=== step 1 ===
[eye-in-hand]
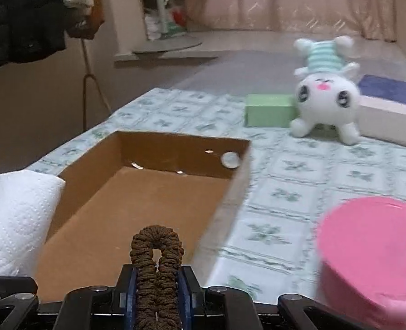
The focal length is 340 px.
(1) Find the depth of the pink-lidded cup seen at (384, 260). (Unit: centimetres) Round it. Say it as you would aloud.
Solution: sixteen centimetres
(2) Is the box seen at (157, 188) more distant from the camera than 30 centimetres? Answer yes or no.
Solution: yes
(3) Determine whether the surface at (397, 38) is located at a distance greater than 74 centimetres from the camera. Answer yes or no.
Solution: yes
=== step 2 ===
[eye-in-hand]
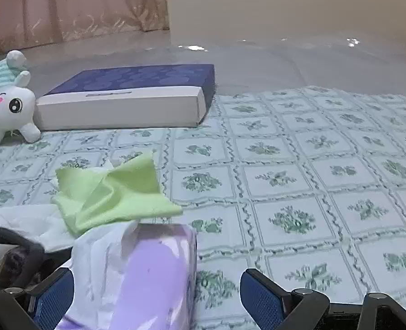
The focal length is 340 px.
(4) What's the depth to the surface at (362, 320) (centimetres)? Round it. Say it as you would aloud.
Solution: eight centimetres
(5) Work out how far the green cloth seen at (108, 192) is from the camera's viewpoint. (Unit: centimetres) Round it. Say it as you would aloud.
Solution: twenty-seven centimetres
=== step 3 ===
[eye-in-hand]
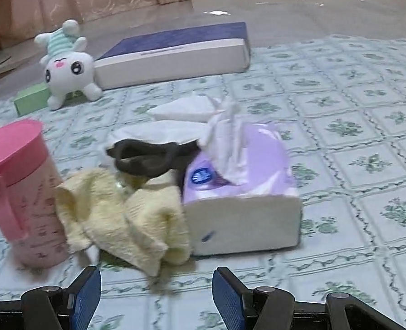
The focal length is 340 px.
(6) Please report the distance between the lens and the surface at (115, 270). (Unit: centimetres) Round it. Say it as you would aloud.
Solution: thirty centimetres
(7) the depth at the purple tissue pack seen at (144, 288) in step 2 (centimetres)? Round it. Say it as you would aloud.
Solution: twenty-one centimetres
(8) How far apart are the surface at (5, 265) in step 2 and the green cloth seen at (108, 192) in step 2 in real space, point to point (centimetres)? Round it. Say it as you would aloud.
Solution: ten centimetres
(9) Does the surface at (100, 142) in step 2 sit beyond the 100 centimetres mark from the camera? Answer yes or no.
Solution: no
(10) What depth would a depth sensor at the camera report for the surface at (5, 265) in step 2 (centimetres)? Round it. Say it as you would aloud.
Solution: twenty-one centimetres
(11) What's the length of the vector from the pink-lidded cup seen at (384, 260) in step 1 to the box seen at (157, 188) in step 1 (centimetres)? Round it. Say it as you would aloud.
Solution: thirty-six centimetres
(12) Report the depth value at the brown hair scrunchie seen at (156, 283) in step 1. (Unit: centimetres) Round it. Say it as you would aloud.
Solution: thirteen centimetres
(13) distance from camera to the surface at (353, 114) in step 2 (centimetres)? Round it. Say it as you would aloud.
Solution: sixty-three centimetres
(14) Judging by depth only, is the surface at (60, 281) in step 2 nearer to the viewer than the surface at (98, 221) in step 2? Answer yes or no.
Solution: yes
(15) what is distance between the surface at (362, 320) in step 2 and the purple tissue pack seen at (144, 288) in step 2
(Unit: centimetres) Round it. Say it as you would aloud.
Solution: sixteen centimetres
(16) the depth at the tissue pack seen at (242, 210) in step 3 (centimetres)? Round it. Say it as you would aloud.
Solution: twenty-seven centimetres
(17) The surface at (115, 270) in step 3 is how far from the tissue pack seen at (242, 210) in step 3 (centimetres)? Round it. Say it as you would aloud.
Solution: thirteen centimetres
